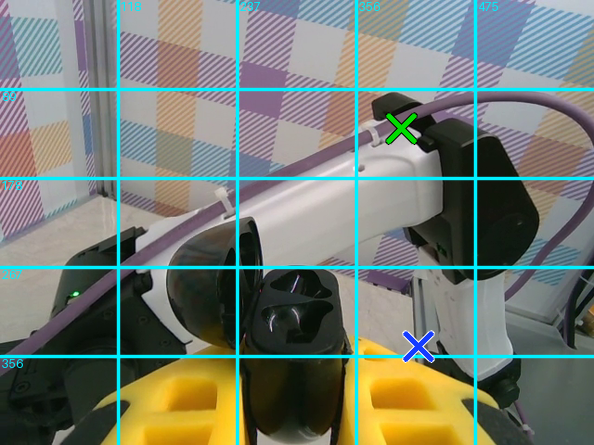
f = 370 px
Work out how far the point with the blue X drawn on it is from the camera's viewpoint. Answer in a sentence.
In camera coordinates, the point with the blue X drawn on it has a depth of 60 cm.
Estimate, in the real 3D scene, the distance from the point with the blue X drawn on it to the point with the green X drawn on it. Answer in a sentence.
The real-world distance between the point with the blue X drawn on it and the point with the green X drawn on it is approximately 49 cm.
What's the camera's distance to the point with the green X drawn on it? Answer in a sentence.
The point with the green X drawn on it has a depth from the camera of 22 cm.
